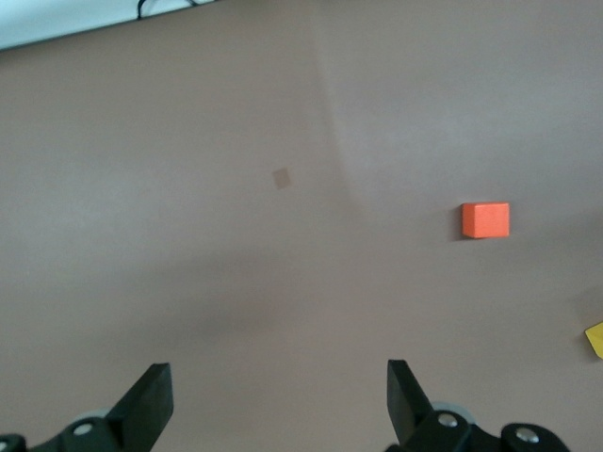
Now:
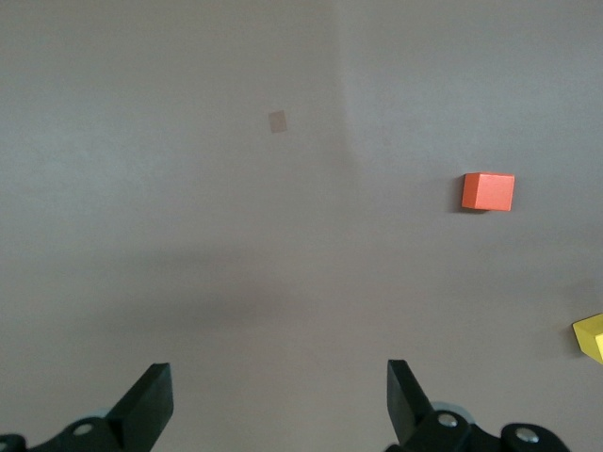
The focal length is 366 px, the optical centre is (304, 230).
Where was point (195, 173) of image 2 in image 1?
[212, 234]
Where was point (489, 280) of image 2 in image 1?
[498, 298]
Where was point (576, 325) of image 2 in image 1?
[588, 332]
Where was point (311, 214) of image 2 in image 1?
[323, 258]
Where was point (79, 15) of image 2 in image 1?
[93, 106]
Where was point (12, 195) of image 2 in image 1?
[49, 273]
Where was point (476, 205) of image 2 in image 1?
[475, 234]
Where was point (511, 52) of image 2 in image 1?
[488, 87]
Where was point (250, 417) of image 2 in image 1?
out of view
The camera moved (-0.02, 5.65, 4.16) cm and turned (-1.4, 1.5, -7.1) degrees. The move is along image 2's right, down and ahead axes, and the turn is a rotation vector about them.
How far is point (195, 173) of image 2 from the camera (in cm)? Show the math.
In image 1: (212, 234)
Lens distortion: small
Corrected for the turn = (212, 234) rotated by (1.4, -1.5, 7.1) degrees = (202, 213)
Parallax in y = 213 - 173 = 40 px
Pixels from centre = 213 - 230 = -17 px
Depth = (focal length * move down - pixels from centre * move ahead) / parallax = (366 * 5.65 - (-17) * 4.16) / 40 = (2067.9 - (-70.72)) / 40 = 2138.62 / 40 = 53.5 cm
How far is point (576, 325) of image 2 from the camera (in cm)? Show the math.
In image 1: (588, 332)
Lens distortion: small
Corrected for the turn = (588, 332) rotated by (1.4, -1.5, 7.1) degrees = (557, 353)
Parallax in y = 353 - 325 = 28 px
Pixels from centre = 353 - 230 = 123 px
Depth = (focal length * move down - pixels from centre * move ahead) / parallax = (366 * 5.65 - 123 * 4.16) / 28 = (2067.9 - 511.68) / 28 = 1556.22 / 28 = 55.6 cm
